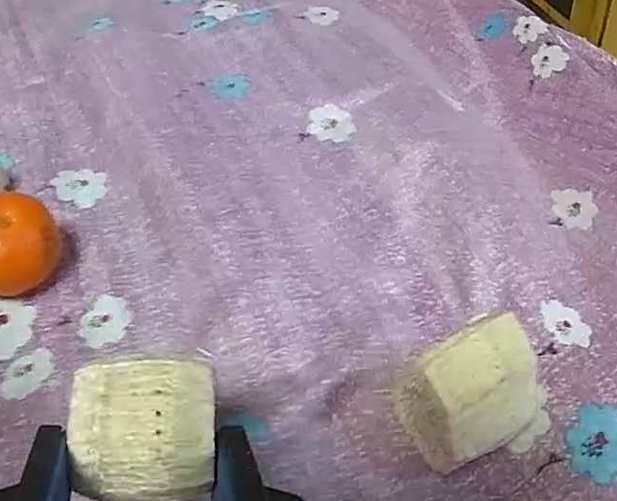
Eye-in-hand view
Question: Depth reading at the spot at pixel (83, 223)?
A. 0.668 metres
B. 0.363 metres
C. 0.197 metres
Answer: C

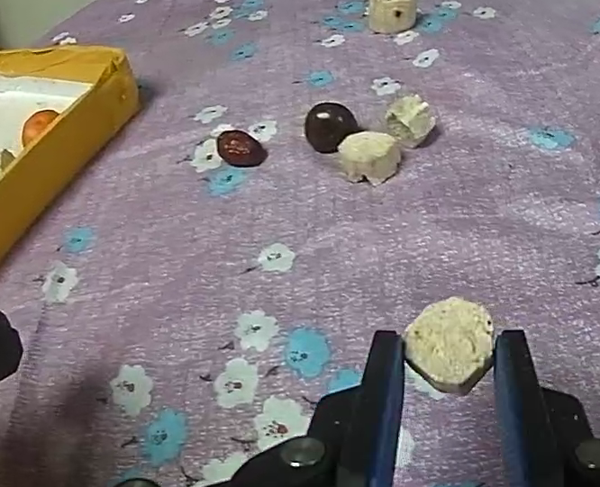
Question: Depth reading at the spot at pixel (275, 20)?
A. 0.431 metres
B. 0.823 metres
C. 0.226 metres
Answer: A

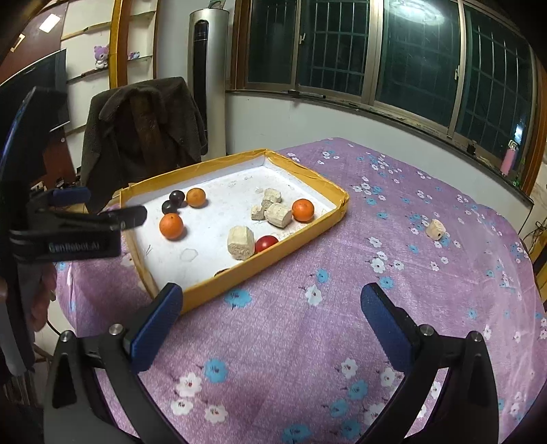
Question: Depth reading at the spot at pixel (111, 220)?
A. 0.107 metres
B. 0.068 metres
Answer: A

